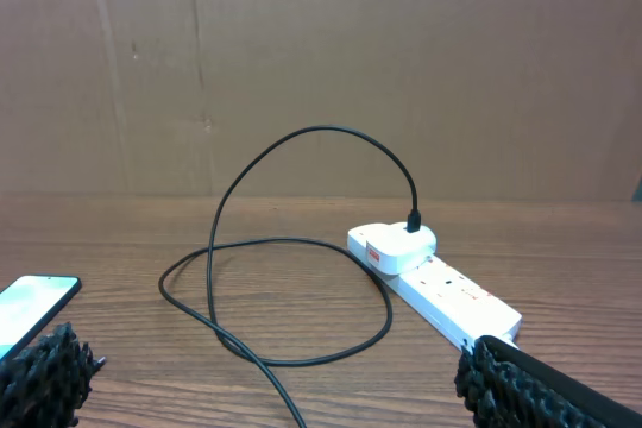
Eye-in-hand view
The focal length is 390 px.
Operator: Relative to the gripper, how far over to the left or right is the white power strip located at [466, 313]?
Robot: 0.157 m to the right
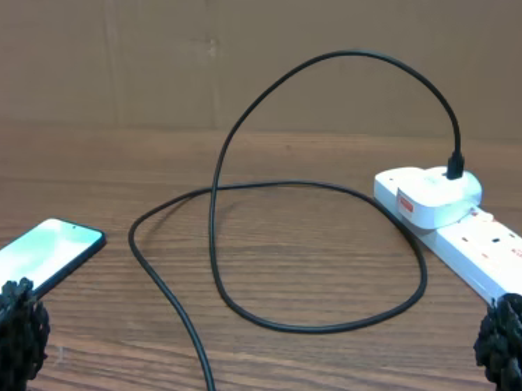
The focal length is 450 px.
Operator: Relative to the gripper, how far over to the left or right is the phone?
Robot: 0.200 m to the left
